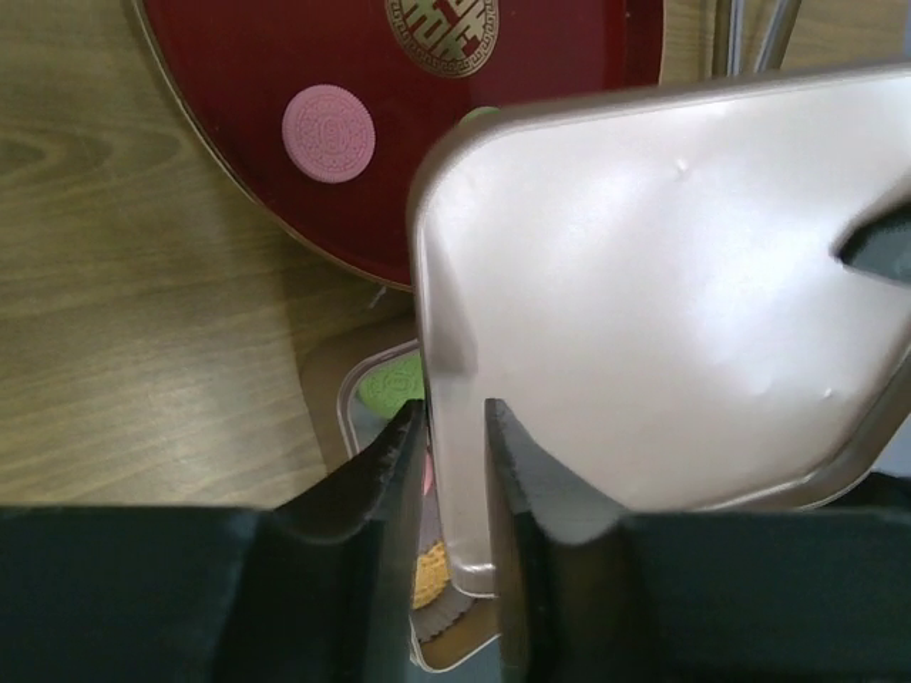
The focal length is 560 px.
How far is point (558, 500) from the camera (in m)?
0.08
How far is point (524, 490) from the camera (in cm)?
8.4
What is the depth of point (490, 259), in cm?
12.9
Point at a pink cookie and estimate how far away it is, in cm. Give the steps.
Pixel: (328, 127)
Endpoints: (297, 166), (360, 102)
Span in the image = sqrt((360 - 297)**2 + (166 - 102)**2) = 90 px
Physical span ~ 4.5 cm
Depth = focal length * physical span / span in the image = 560 * 4.5 / 90 = 28.0 cm
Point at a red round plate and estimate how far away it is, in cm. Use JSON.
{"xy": [422, 63], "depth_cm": 29.1}
